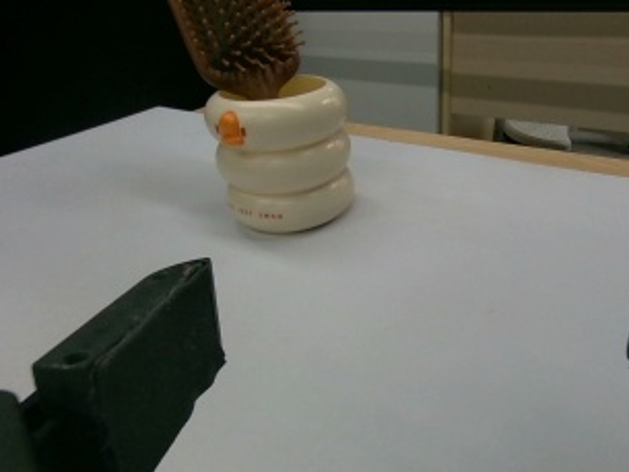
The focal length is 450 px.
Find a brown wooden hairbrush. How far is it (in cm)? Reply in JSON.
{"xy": [236, 42], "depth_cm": 31.3}
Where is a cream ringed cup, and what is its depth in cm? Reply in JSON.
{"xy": [281, 157], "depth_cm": 30.8}
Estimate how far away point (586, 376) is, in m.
0.215
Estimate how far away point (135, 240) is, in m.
0.348
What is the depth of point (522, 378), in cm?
21.6
